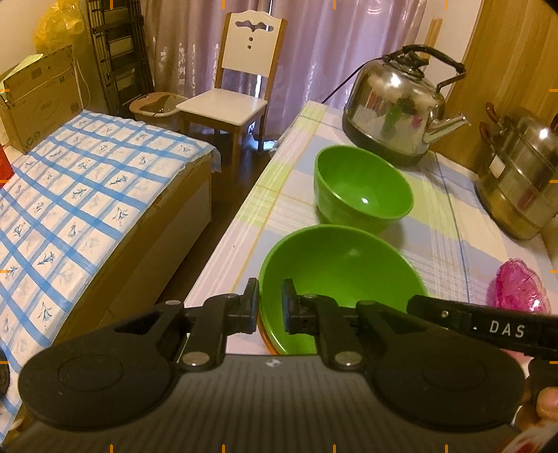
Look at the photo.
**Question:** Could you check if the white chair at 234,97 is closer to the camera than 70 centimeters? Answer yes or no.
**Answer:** no

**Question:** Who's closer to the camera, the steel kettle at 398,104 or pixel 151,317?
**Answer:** pixel 151,317

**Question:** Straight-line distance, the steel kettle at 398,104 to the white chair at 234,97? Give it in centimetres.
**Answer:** 119.6

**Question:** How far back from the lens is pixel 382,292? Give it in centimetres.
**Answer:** 22.4

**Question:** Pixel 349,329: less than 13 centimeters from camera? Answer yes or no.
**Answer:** yes

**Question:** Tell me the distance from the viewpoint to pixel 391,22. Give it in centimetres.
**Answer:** 97.9

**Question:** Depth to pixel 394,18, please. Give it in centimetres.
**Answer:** 96.1

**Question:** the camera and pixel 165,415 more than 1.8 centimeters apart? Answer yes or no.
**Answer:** yes

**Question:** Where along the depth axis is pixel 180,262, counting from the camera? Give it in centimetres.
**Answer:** 107.3

